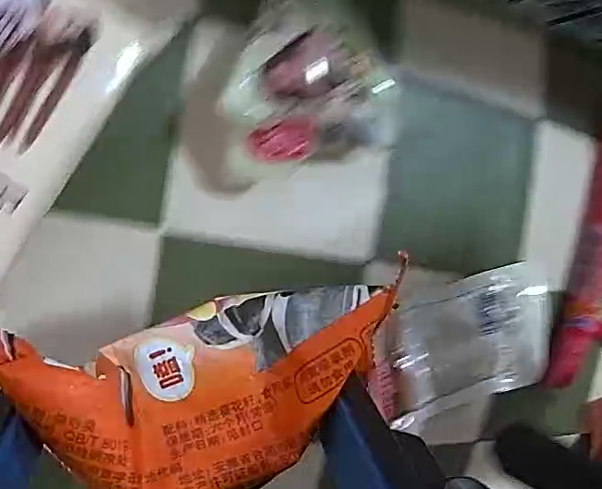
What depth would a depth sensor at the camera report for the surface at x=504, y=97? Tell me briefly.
About 23.6 cm.
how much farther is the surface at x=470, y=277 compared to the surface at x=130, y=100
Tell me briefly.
Roughly 5.5 cm.
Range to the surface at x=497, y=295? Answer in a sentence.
The camera is 24.1 cm from the surface at x=497, y=295.
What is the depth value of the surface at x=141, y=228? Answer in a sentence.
I'd estimate 18.8 cm.
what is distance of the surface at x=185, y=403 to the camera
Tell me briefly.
Roughly 10.1 cm.
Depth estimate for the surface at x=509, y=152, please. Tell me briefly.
Maybe 24.1 cm.
